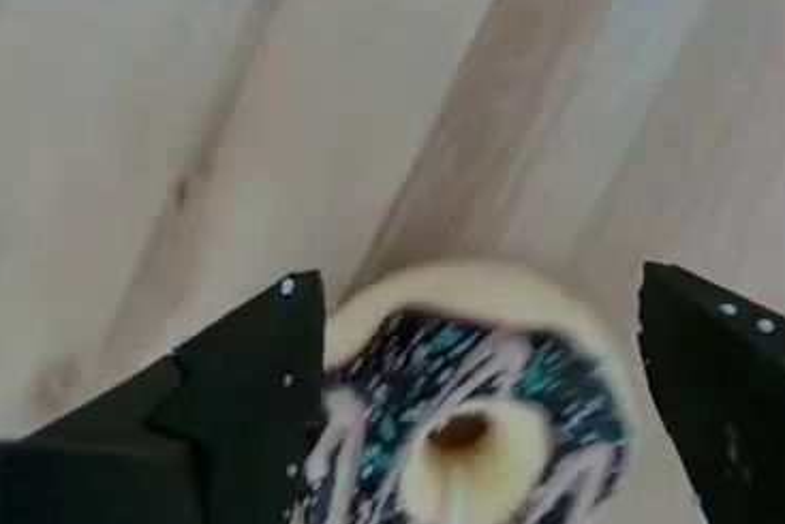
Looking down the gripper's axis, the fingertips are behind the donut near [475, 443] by one inch.
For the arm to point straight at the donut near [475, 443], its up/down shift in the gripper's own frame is two inches down.
